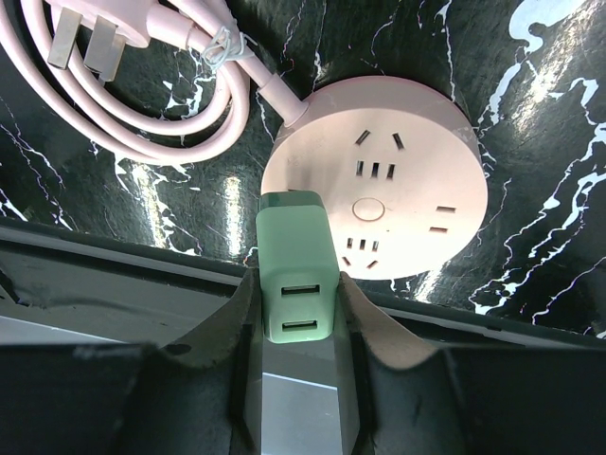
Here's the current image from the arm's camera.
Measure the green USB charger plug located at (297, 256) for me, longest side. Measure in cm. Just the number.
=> 5.6
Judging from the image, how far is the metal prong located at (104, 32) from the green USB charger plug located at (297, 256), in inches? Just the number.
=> 4.0
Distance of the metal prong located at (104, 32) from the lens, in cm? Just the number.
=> 12.7
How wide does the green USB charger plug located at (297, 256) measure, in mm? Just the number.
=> 25
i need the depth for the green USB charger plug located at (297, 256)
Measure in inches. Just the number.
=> 4.7
